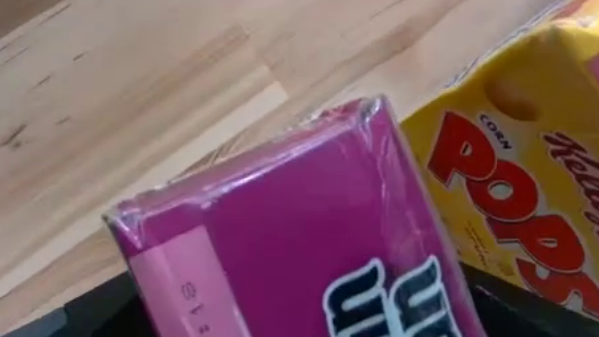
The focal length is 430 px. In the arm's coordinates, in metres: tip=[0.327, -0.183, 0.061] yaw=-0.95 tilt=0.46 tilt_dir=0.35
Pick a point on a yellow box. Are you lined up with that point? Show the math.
Yellow box: pixel (547, 141)
Going straight down, the gripper lands at: (306, 275)
Offset right in the image: about 0.043 m
Offset up in the image: about 0.029 m
Image right, in the arm's axes = (cos(yaw), sin(yaw)) = (cos(-0.95), sin(-0.95)) = (0.582, -0.813)
Image up, in the arm's axes = (-sin(yaw), cos(yaw)) = (0.813, 0.582)
Move = offset right * image right + offset up * image up = 0.043 * (0.582, -0.813) + 0.029 * (0.813, 0.582) = (0.049, -0.018) m
New position = tip + move = (0.327, -0.183) + (0.049, -0.018) = (0.376, -0.201) m
Distance to move = sqrt(0.049^2 + (-0.018)^2) = 0.052 m
Lined up (within 0.02 m)? 0.052 >= 0.02, so no
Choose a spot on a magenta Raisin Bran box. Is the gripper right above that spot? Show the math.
Magenta Raisin Bran box: pixel (288, 254)
Going straight down, the gripper lands at: (306, 275)
Offset right in the image: about -0.014 m
Offset up in the image: about 0.008 m
Image right, in the arm's axes = (cos(yaw), sin(yaw)) = (cos(-0.95), sin(-0.95)) = (0.582, -0.813)
Image up, in the arm's axes = (-sin(yaw), cos(yaw)) = (0.813, 0.582)
Move = offset right * image right + offset up * image up = -0.014 * (0.582, -0.813) + 0.008 * (0.813, 0.582) = (-0.002, 0.016) m
New position = tip + move = (0.327, -0.183) + (-0.002, 0.016) = (0.325, -0.167) m
Distance to move = sqrt((-0.002)^2 + 0.016^2) = 0.016 m
Lined up (within 0.02 m)? 0.016 < 0.02, so yes
